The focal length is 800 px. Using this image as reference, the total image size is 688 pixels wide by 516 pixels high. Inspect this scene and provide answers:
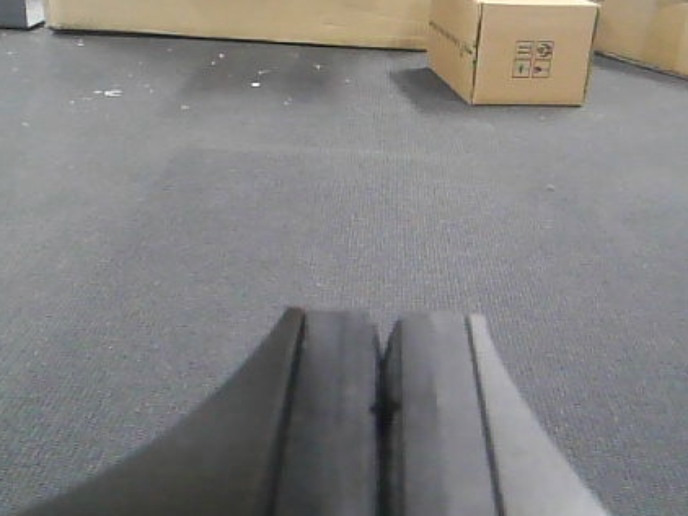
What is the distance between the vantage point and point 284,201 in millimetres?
521

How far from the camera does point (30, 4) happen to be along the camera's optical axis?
0.922m

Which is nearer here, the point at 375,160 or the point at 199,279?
the point at 199,279

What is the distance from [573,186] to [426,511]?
519 mm

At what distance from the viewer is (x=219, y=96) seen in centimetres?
72.8

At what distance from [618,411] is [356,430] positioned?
0.279 meters

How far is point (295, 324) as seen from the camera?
11.4cm

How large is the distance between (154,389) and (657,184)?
1.326 ft

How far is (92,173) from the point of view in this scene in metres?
0.549

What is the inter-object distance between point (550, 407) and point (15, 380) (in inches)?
8.76

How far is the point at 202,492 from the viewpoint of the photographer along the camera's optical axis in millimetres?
76

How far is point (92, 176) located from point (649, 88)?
0.577m

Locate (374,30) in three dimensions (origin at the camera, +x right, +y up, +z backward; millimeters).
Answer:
(35, 269, -928)

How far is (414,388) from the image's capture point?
9.8 cm

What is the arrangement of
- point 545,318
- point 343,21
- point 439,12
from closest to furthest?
1. point 545,318
2. point 439,12
3. point 343,21

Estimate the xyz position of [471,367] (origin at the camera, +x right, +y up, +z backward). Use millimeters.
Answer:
(16, -14, -104)

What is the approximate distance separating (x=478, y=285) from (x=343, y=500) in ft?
1.179

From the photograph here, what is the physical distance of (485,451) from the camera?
0.287 ft

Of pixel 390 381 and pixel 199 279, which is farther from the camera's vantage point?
pixel 199 279

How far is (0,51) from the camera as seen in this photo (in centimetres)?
83.2

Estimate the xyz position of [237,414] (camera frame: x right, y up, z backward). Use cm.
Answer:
(-1.2, -1.7, -9.2)

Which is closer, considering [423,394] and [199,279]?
[423,394]

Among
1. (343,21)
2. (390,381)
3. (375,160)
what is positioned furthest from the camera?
(343,21)
